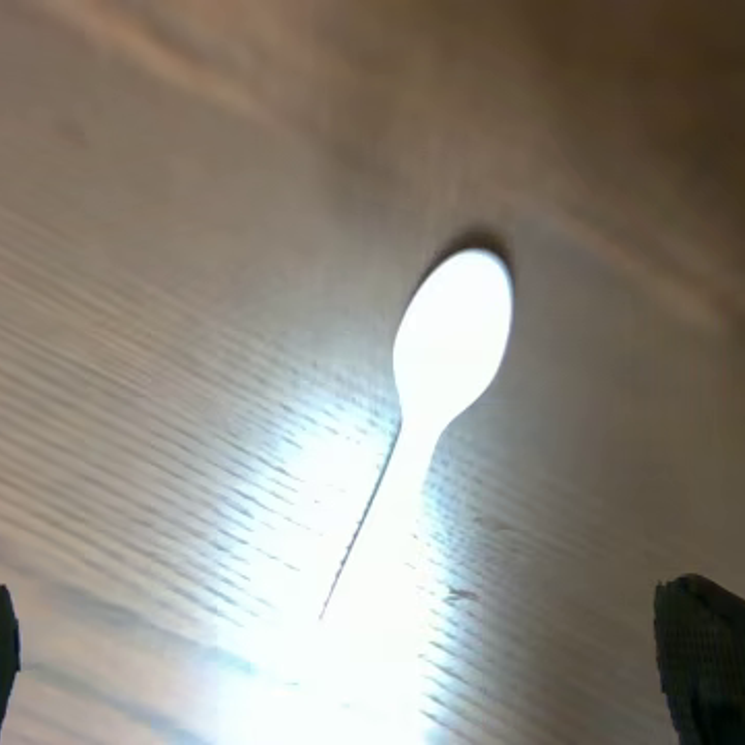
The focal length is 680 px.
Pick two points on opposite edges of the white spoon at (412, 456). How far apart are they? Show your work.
True span ≈ 14.4 cm
Endpoints: (356, 626), (482, 249)
Apparent span = √((482 - 356)² + (626 - 249)²) = 397 px
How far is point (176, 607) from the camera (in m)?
0.259
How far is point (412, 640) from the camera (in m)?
0.249
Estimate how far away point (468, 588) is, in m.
0.242
